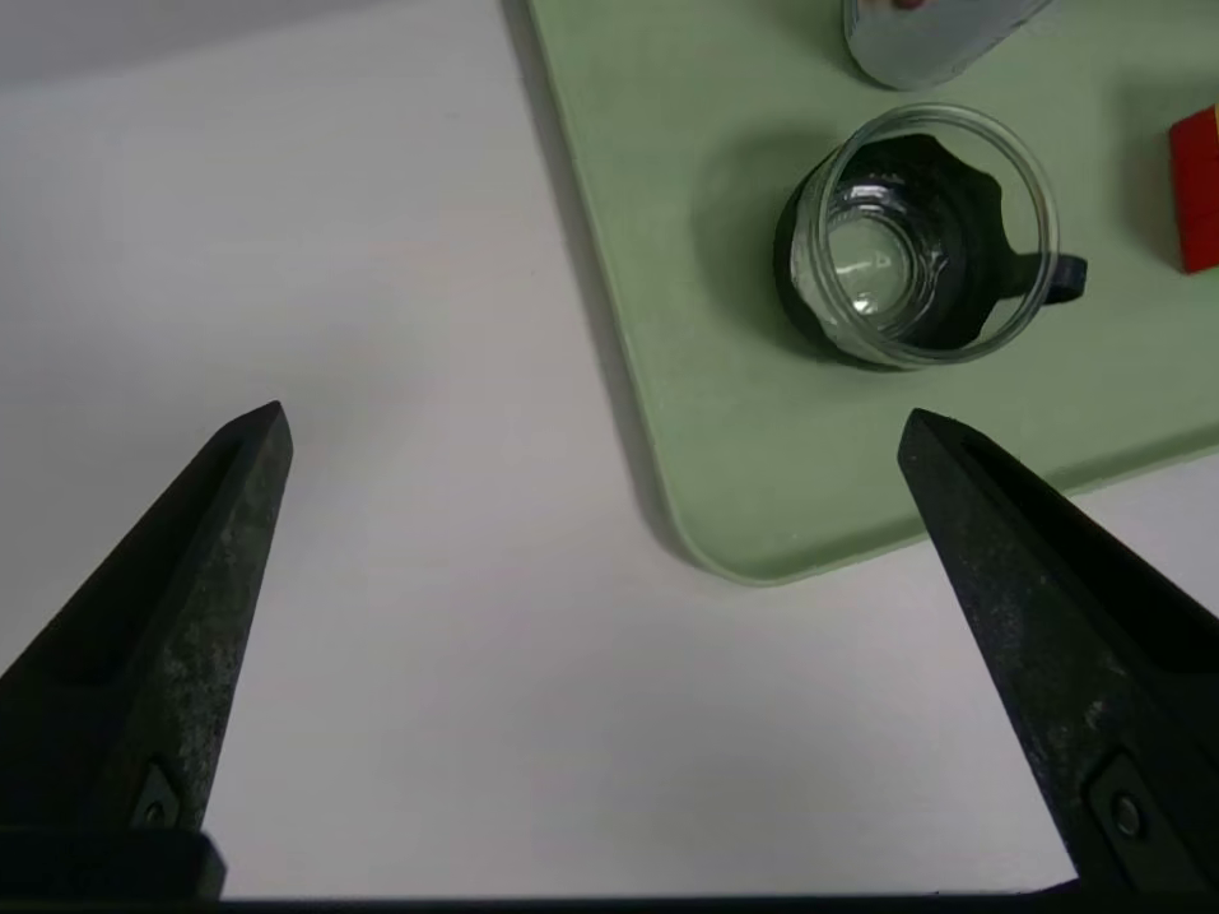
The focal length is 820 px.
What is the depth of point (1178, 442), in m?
0.299
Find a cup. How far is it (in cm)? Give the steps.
Pixel: (919, 261)
Opposite edges: (786, 309), (1046, 178)
Size in pixels = sqrt((1046 - 786)**2 + (309 - 178)**2) = 291 px
Physical size ~ 9.2 cm
Depth = focal length * physical size / size in pixels = 820 * 9.2 / 291 = 25.9 cm
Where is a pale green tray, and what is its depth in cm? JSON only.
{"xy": [710, 87], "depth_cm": 28.2}
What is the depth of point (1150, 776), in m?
0.074
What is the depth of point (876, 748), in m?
0.291
